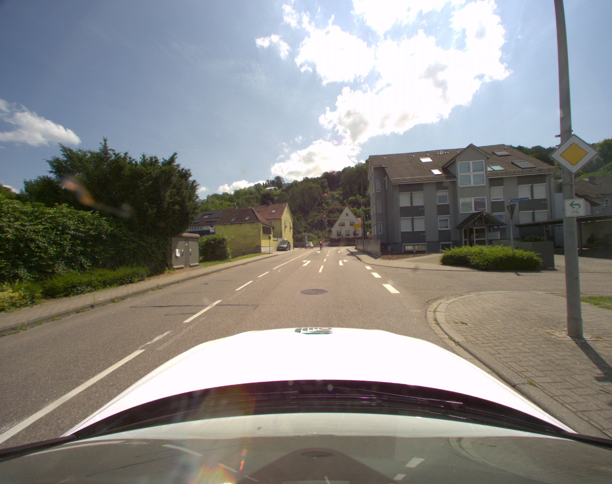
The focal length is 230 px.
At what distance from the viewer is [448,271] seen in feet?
35.4

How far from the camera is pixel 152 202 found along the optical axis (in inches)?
428

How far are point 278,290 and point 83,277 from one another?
672 cm

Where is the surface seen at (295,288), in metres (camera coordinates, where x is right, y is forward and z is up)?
(-0.49, 7.67, -1.57)

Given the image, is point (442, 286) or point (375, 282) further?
point (375, 282)

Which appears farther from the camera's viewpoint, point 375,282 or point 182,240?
point 182,240

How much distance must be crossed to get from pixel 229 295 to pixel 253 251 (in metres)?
28.0

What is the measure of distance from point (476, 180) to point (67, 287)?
29.7 m

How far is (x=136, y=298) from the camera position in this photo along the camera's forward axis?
7.44 metres

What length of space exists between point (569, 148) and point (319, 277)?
25.7 ft

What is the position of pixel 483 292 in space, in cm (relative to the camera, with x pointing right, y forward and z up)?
(483, 638, -143)

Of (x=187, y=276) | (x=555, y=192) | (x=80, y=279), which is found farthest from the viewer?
(x=555, y=192)

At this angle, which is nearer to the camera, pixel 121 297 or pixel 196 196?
pixel 121 297

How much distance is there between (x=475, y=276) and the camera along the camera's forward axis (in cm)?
913

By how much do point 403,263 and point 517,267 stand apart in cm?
521

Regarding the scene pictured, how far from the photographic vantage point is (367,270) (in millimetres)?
11613

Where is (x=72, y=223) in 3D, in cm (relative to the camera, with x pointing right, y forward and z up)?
(-802, 771, 57)

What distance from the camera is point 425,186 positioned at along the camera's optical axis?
2401 centimetres

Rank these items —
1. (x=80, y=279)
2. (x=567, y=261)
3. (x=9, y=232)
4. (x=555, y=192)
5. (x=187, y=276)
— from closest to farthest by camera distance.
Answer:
(x=9, y=232) < (x=80, y=279) < (x=187, y=276) < (x=567, y=261) < (x=555, y=192)

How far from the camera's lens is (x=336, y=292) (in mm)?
6829

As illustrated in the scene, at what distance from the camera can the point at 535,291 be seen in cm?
620

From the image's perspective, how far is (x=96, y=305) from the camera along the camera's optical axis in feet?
21.4

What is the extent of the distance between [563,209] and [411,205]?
51.9 ft
